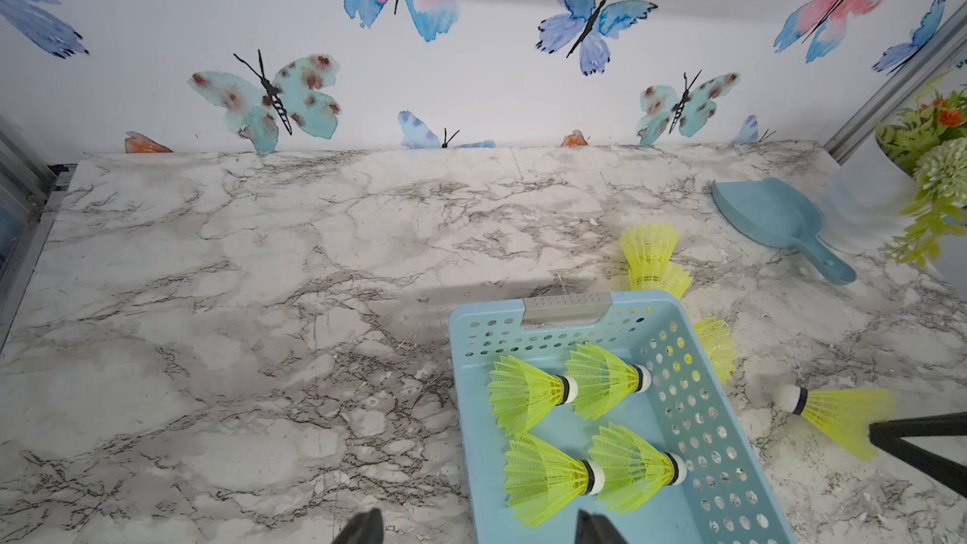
**Question:** left/right + up/down from the tool axis to the pale blue storage box at (x=710, y=535)
(in millimeters)
**Answer:** Slide 194 mm to the right and 200 mm down.

**Question:** In which lateral direction, left or right, does the neon yellow shuttlecock at (x=641, y=469) sit relative to the gripper?
**Answer:** It's right for the neon yellow shuttlecock at (x=641, y=469).

**Question:** Along the approach axis only, how far from the fingertips to the neon yellow shuttlecock at (x=641, y=469), in millimeters?
**Answer:** It's 154 mm.

**Question:** Question for the scene: gripper goes 200 mm ahead in its facing direction — is the pale blue storage box at (x=710, y=535) still beyond it?
**Answer:** no

